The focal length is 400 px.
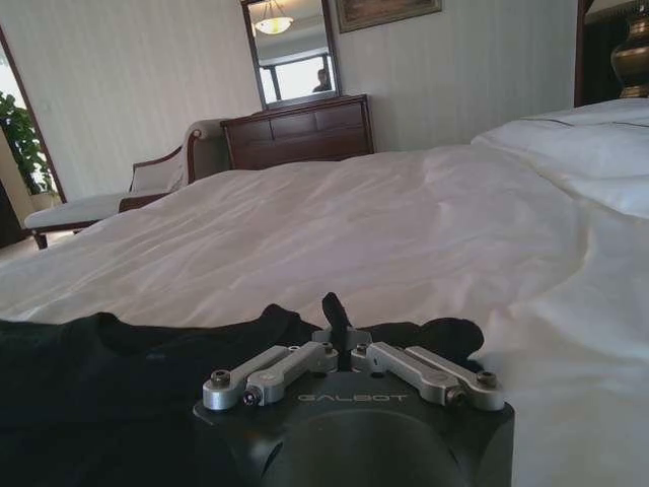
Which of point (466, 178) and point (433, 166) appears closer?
point (466, 178)

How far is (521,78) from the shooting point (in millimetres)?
3094

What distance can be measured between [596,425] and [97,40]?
440.3 cm

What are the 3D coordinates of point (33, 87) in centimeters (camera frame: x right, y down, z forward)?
(-275.1, -153.4, 377.9)

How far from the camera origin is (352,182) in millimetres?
1026

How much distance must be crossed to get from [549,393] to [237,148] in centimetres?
314.6

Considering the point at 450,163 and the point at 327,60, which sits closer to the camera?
the point at 450,163

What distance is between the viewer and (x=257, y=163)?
10.428 ft

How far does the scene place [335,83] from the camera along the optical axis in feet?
10.841

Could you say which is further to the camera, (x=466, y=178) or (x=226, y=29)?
(x=226, y=29)

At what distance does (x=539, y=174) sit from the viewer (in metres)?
0.840

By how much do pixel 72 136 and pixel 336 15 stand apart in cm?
277.9

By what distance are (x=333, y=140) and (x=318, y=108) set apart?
0.849 feet

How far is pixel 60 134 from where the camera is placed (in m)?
3.901

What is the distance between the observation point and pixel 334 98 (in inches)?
121.01

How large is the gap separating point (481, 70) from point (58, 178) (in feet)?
13.642

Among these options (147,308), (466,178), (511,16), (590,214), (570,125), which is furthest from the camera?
(511,16)

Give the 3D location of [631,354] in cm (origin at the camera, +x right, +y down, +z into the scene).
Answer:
(21.5, 7.4, 27.3)

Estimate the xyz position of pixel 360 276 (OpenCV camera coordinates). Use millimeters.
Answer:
(50, 36, 493)

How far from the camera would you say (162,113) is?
144.16 inches

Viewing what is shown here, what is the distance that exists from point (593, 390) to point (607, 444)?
41 millimetres

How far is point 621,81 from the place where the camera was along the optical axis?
1934mm

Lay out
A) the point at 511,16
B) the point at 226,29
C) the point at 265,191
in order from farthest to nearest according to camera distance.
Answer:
1. the point at 226,29
2. the point at 511,16
3. the point at 265,191
